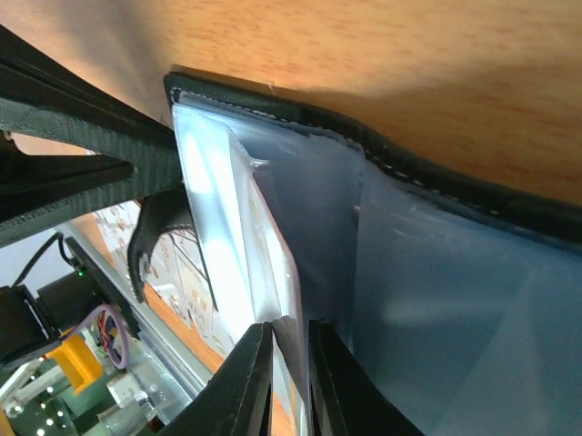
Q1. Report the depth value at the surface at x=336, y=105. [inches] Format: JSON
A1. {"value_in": 2.7}

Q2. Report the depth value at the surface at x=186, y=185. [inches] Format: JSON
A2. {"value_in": 4.5}

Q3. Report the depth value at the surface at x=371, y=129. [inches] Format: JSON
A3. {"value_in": 2.6}

